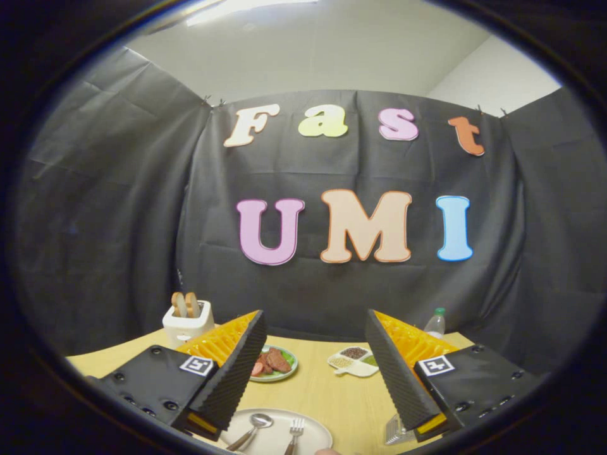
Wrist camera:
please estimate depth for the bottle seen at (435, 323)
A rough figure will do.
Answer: 0.41 metres
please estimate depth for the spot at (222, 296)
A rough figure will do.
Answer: 0.86 metres
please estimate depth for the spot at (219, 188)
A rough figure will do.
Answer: 0.94 metres
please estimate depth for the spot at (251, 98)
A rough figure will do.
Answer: 1.03 metres
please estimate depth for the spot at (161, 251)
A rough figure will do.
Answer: 0.86 metres
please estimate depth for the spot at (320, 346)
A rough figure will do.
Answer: 0.61 metres
